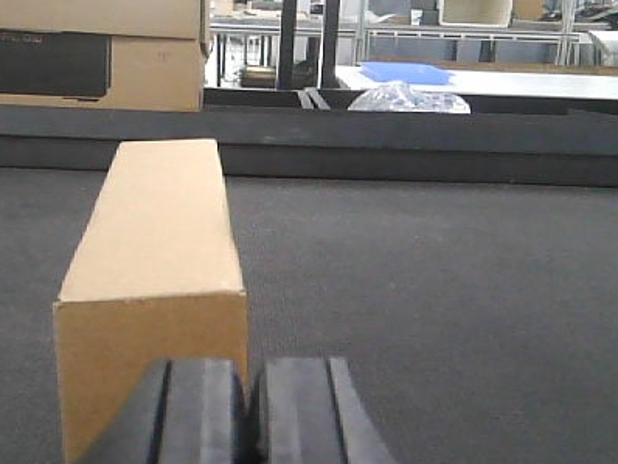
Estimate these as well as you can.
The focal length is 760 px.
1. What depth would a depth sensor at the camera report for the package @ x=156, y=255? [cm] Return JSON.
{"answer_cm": 23.7}
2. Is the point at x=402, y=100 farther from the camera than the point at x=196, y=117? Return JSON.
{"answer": true}
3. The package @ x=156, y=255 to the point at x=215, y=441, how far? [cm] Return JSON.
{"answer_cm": 15.0}
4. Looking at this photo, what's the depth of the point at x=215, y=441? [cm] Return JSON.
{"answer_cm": 9.2}
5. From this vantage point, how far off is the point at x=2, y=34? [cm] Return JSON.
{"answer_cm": 88.6}
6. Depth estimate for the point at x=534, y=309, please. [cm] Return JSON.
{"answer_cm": 61.6}
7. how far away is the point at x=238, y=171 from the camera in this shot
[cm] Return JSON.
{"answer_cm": 94.5}
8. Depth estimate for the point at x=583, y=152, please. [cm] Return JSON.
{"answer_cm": 99.0}
